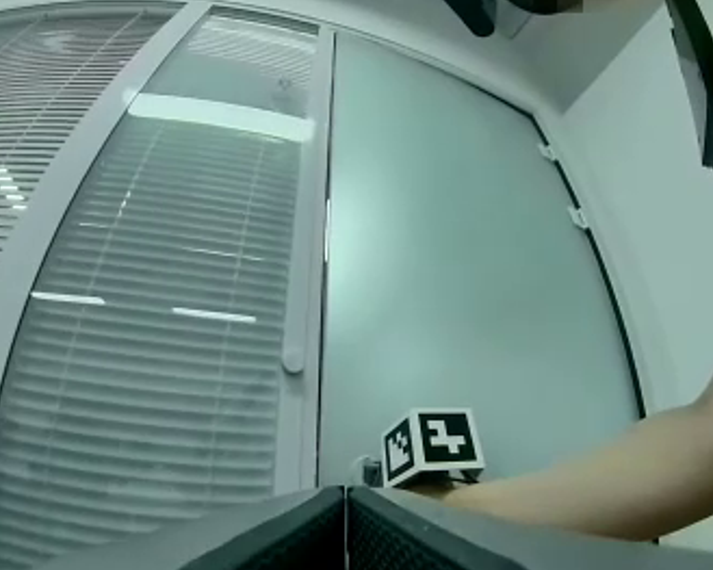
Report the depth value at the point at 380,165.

Depth: 71.7 cm.

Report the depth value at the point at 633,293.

Depth: 85.2 cm.

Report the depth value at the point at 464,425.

Depth: 29.1 cm.

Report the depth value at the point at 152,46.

Depth: 69.0 cm.

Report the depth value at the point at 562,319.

Depth: 70.4 cm.

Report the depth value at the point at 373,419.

Depth: 44.9 cm.

